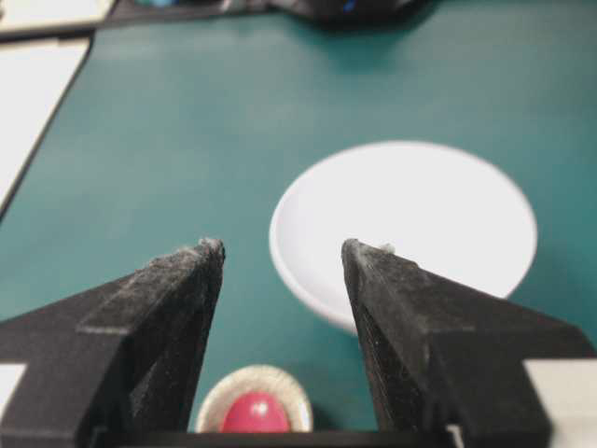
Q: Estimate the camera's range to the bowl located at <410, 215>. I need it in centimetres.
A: 43.9
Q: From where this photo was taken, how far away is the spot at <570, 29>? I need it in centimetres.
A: 63.0
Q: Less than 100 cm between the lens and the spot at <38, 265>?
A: Yes.
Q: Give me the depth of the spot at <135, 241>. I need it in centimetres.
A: 47.9
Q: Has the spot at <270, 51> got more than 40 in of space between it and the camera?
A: No.
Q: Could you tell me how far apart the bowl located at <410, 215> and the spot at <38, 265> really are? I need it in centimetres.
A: 28.8
